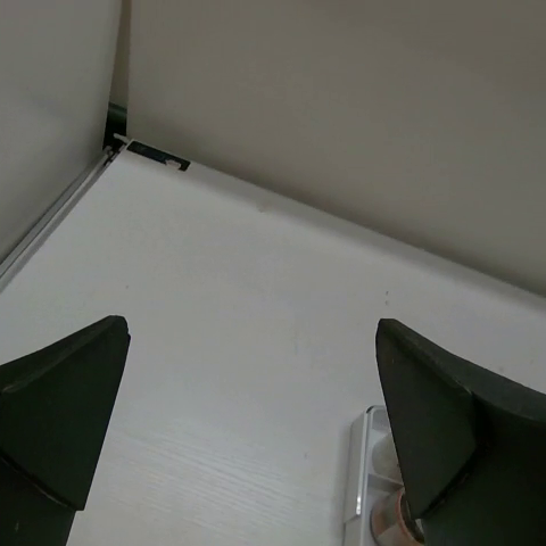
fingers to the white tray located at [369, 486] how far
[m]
0.44 m
